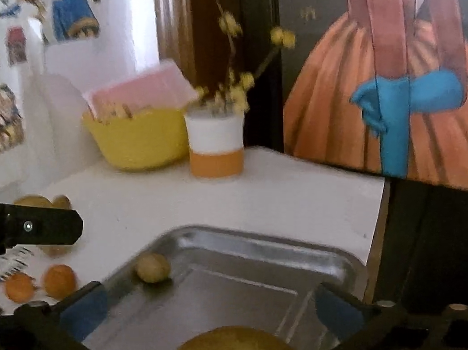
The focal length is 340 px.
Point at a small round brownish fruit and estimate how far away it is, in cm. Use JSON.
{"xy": [151, 266], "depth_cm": 28.6}
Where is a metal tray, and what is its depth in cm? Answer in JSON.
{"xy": [228, 278], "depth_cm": 29.2}
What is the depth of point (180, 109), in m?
0.47
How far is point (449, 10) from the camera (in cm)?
45.5
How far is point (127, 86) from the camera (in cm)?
51.7
